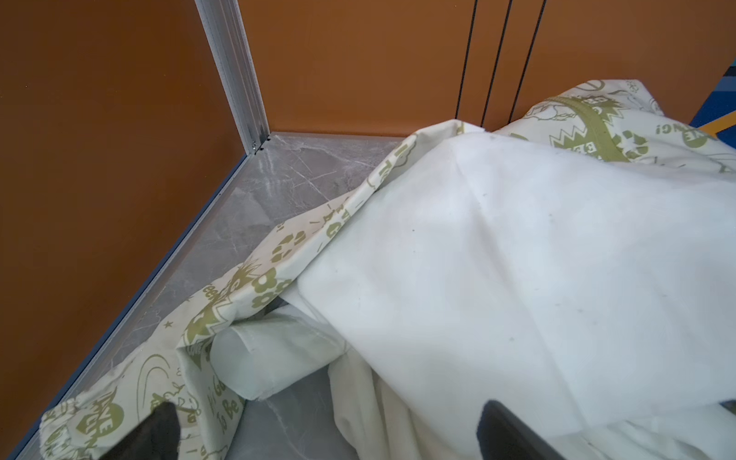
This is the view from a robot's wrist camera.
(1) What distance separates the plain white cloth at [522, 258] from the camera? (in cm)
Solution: 14.5
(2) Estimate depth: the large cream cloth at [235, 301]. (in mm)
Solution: 171
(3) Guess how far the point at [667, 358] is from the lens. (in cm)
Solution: 12.3
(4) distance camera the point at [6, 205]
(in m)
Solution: 0.225
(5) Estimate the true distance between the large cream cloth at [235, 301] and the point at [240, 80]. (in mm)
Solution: 425
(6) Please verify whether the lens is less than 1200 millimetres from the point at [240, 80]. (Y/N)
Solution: Y.
